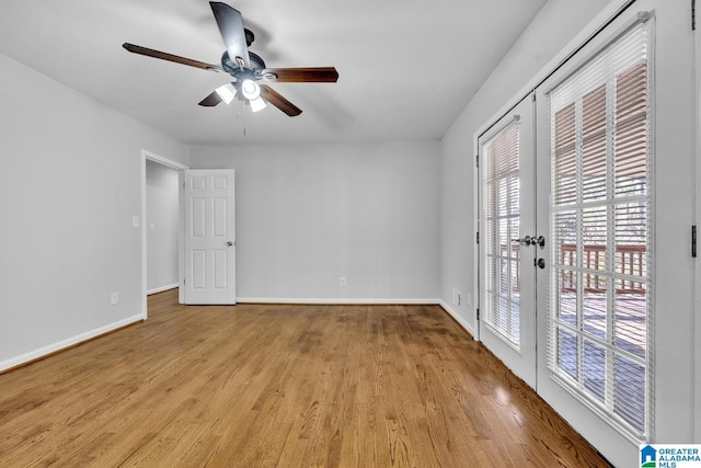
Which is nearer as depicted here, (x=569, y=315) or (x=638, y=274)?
(x=638, y=274)

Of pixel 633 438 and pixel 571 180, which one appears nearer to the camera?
pixel 633 438

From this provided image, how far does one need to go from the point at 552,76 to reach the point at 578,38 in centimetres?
26

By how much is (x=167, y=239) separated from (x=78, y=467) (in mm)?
5379

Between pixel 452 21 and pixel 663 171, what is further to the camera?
pixel 452 21

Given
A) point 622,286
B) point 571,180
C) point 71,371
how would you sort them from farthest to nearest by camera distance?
1. point 71,371
2. point 571,180
3. point 622,286

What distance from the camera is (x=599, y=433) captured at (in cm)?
148

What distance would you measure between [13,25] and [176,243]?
4.83 m

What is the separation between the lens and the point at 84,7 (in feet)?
6.34

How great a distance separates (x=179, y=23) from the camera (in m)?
2.07

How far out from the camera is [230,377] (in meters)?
2.32

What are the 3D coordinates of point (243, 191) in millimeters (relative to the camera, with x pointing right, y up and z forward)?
(-1658, 663, 4902)

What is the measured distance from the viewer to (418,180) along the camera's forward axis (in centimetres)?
475

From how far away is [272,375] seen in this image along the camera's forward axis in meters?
2.36

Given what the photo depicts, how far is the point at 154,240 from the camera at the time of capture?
5855 mm

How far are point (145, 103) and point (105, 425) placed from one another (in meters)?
3.03

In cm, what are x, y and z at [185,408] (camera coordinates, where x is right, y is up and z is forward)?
(-100, -106, 192)

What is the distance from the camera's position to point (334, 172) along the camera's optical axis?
4.80 metres

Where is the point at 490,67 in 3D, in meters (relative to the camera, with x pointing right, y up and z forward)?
(1.17, 1.39, 2.64)

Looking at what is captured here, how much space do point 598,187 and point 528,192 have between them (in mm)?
647

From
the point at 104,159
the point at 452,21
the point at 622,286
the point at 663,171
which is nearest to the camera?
the point at 663,171

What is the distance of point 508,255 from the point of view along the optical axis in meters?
2.48

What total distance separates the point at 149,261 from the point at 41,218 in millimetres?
3115
